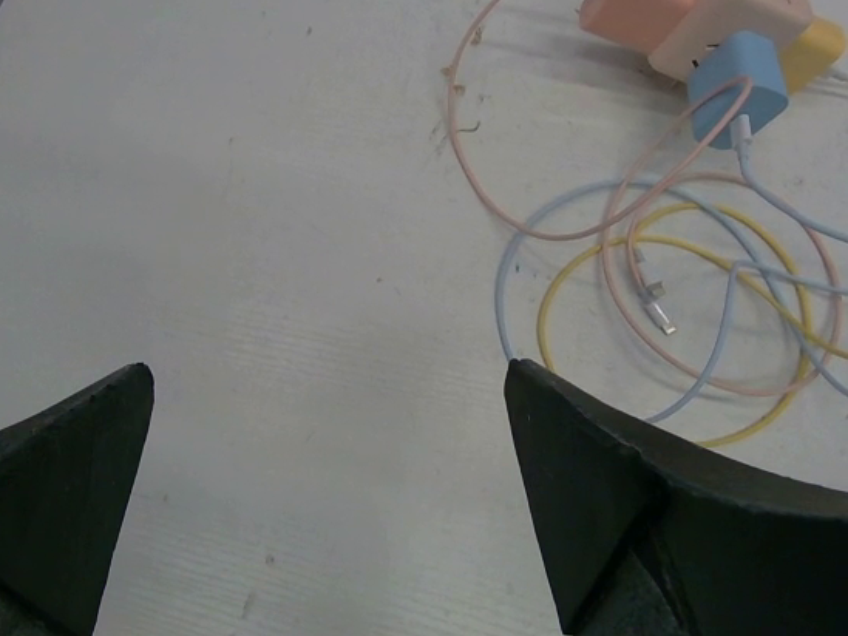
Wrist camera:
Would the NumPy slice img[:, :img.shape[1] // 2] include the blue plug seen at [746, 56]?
no
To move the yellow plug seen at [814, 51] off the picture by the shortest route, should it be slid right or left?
right
